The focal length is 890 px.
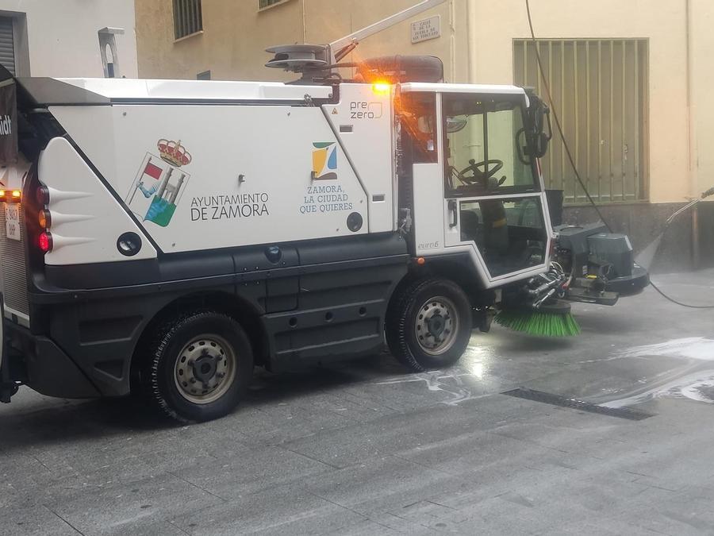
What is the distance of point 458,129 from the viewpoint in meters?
7.28

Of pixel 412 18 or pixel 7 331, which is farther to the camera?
pixel 412 18

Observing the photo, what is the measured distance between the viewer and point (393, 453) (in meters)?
5.32

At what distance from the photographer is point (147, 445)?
18.5 ft

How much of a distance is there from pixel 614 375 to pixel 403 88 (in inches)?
112

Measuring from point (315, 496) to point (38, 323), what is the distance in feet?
6.90

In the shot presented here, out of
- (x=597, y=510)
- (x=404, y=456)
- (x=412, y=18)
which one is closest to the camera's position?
(x=597, y=510)

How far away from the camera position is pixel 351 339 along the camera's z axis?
6.75 metres

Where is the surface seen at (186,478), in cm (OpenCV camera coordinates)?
(-96, 118, 499)

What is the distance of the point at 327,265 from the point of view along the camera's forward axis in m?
6.49

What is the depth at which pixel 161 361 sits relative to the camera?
583 cm

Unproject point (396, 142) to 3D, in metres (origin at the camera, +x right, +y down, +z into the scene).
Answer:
(0.30, -0.97, 6.88)

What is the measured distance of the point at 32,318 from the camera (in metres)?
5.43

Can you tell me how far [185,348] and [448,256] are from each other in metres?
2.39

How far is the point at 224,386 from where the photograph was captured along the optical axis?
6.19 m

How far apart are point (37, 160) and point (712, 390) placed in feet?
16.3

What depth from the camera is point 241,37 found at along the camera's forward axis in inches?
645

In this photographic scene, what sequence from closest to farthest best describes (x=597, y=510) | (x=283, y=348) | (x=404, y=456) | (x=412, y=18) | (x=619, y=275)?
(x=597, y=510), (x=404, y=456), (x=283, y=348), (x=619, y=275), (x=412, y=18)

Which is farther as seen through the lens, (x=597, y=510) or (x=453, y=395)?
(x=453, y=395)

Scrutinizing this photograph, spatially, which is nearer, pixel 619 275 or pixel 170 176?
pixel 170 176

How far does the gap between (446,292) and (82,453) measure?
126 inches

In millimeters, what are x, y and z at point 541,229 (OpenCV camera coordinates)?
(1655, -349, 8005)

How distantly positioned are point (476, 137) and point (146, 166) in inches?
118
